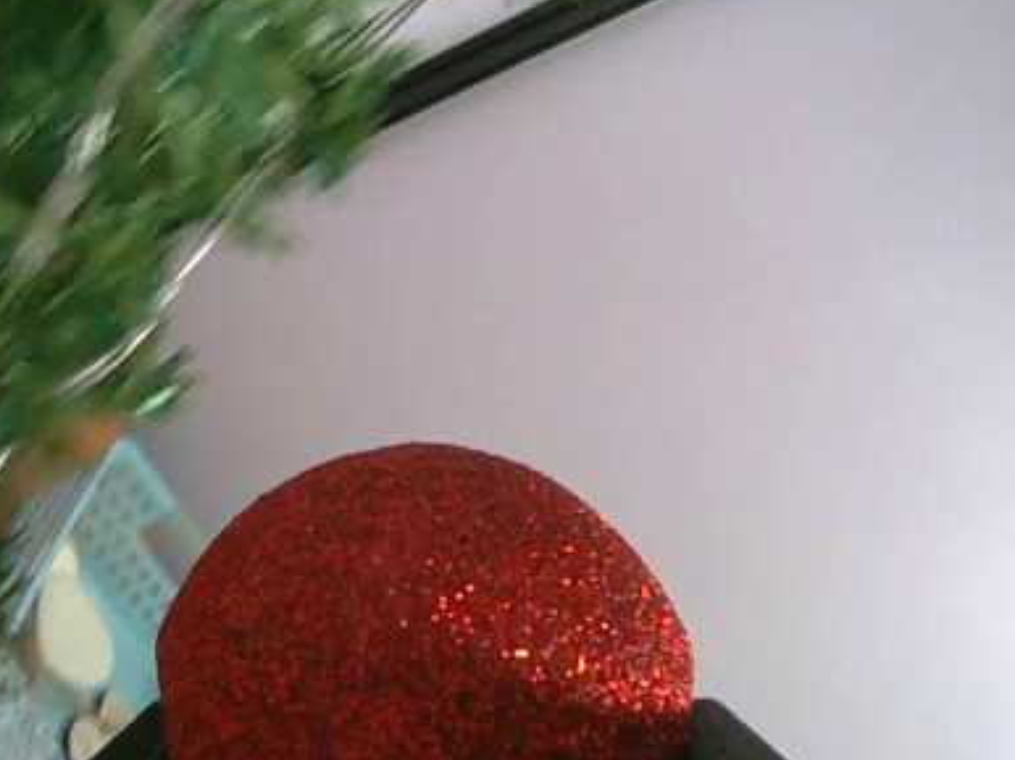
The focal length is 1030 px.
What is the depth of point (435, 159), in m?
0.913
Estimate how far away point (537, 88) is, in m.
0.897
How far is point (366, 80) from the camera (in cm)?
19.0
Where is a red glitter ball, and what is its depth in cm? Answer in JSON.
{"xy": [427, 674], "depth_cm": 8.0}
